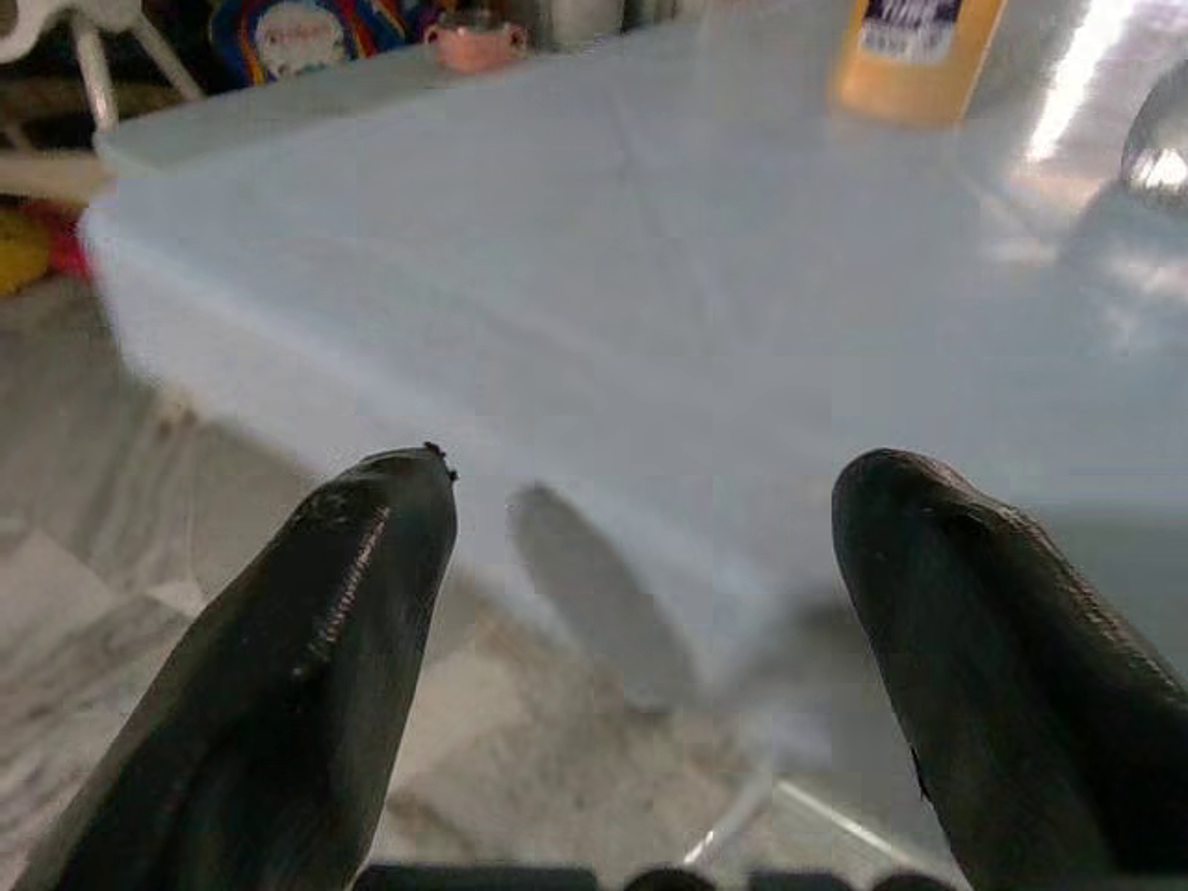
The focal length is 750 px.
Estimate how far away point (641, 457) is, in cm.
12.8
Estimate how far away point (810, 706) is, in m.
0.112
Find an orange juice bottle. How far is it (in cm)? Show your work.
Pixel: (914, 54)
Opposite edges: (847, 35), (979, 68)
Apparent size = sqrt((979 - 847)**2 + (68 - 35)**2) = 136 px
Actual size ~ 5.0 cm
Depth = focal length * actual size / apparent size = 750 * 5.0 / 136 = 27.6 cm
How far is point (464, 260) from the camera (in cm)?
17.6
